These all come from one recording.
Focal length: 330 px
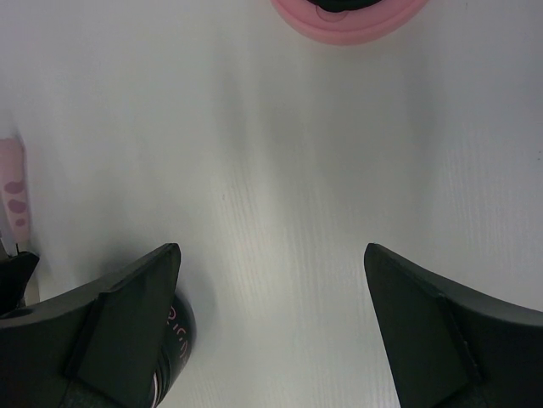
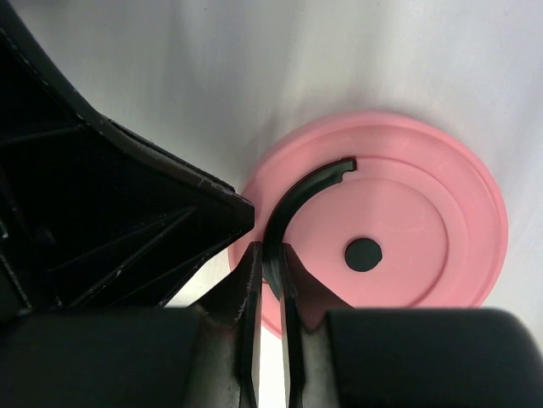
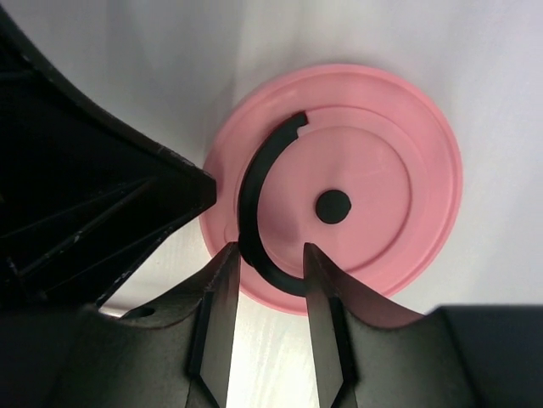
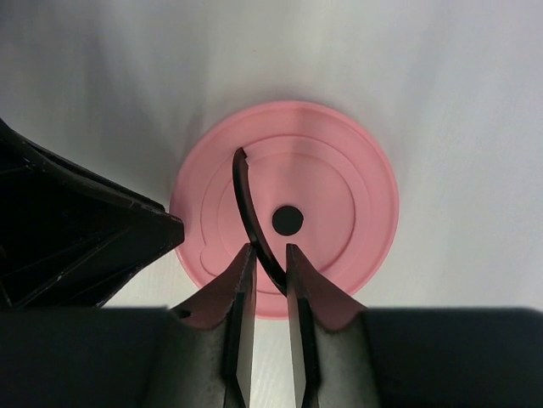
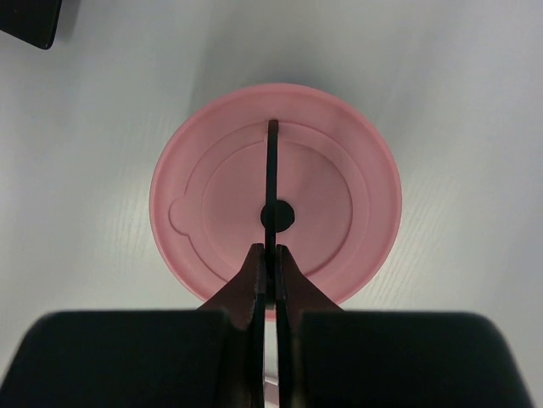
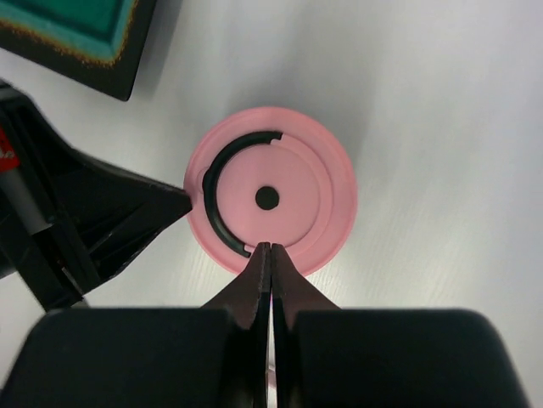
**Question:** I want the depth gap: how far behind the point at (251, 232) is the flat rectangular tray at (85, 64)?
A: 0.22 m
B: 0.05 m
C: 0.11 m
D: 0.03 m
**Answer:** B

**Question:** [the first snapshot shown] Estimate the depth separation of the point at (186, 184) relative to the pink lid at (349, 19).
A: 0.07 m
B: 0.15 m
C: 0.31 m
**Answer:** A

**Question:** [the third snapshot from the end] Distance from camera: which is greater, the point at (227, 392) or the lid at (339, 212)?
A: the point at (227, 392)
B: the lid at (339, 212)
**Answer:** B

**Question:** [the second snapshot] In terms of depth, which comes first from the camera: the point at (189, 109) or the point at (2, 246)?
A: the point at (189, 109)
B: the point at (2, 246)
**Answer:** B

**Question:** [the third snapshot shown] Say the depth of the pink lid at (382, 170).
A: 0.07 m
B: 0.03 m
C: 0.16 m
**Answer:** C

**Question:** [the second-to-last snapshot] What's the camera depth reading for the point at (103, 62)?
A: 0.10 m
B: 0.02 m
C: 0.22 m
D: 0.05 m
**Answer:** C

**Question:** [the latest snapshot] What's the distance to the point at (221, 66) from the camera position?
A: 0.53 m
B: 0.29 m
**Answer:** B

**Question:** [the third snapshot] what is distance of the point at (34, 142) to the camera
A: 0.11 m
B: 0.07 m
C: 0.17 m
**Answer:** B

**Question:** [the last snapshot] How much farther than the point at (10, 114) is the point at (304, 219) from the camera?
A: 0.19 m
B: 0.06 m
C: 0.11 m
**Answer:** C

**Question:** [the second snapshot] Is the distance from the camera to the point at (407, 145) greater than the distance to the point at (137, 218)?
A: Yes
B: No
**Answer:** A

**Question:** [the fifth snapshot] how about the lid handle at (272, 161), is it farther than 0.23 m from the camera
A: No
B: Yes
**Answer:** A

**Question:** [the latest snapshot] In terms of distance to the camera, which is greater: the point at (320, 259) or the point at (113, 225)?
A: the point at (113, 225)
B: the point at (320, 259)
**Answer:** B

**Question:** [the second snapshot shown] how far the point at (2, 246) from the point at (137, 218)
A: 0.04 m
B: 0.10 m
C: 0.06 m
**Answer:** A

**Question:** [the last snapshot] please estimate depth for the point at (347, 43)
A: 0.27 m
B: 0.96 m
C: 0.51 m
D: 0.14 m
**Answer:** A

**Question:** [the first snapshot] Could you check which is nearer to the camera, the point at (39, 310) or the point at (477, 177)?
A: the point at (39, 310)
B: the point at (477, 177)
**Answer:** A

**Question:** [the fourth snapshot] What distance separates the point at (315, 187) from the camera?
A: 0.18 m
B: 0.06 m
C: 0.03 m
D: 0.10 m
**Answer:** A

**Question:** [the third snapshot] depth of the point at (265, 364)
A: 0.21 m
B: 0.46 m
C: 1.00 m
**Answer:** A

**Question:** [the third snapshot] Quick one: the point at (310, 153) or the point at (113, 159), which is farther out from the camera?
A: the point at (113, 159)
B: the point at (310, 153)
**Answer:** B

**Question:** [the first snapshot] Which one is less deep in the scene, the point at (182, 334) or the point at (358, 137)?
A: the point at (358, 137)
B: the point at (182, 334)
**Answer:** A

